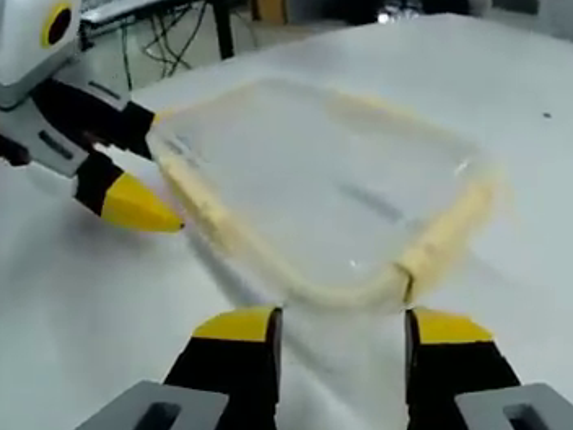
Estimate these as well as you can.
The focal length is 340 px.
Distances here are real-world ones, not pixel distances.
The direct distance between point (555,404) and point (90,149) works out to 23cm.
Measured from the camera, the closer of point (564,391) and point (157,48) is point (564,391).
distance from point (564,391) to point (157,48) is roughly 107cm
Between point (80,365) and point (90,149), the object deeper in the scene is point (90,149).
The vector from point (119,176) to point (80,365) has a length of 11cm.
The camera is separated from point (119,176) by 18cm.
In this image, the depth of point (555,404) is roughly 5cm.
